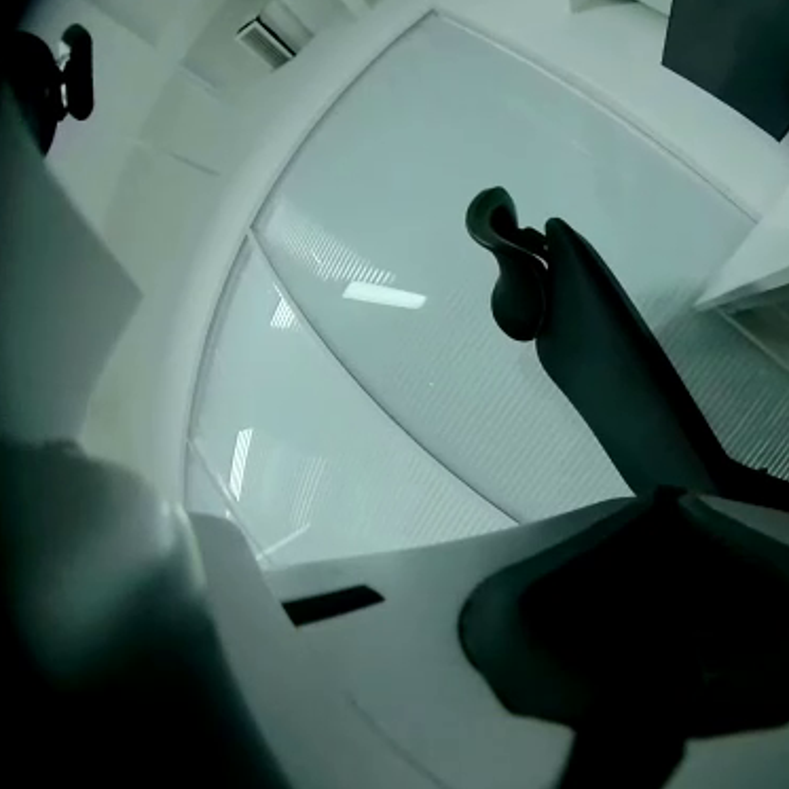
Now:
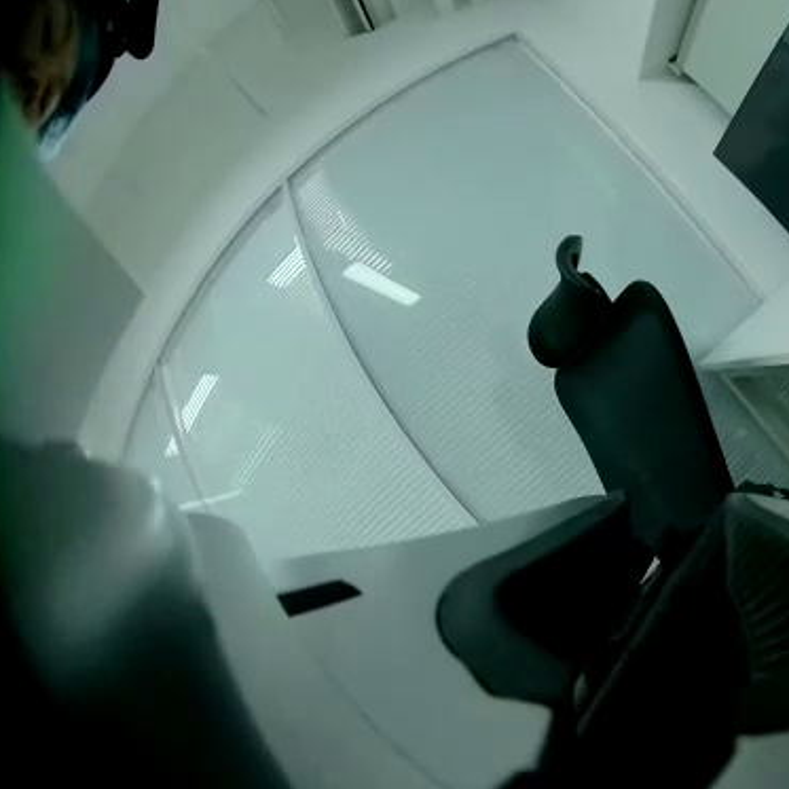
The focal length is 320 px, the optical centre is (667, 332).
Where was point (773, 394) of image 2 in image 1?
[786, 324]
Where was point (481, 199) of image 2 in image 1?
[433, 185]
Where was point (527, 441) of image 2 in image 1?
[532, 420]
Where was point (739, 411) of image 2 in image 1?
[751, 349]
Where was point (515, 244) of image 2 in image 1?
hidden
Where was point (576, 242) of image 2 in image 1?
[496, 195]
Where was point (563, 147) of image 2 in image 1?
[505, 105]
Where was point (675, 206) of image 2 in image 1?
[639, 136]
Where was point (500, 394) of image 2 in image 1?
[495, 379]
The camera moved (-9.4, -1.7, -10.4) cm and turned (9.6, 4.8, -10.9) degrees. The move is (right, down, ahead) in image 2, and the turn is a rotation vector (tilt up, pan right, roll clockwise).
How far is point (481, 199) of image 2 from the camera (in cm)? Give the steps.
Same point in image 1: (433, 185)
Lens distortion: too large to triangulate
Estimated depth ≈ 96.9 cm
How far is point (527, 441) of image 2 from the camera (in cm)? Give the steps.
Same point in image 1: (532, 420)
Lens distortion: too large to triangulate
Estimated depth ≈ 88.7 cm
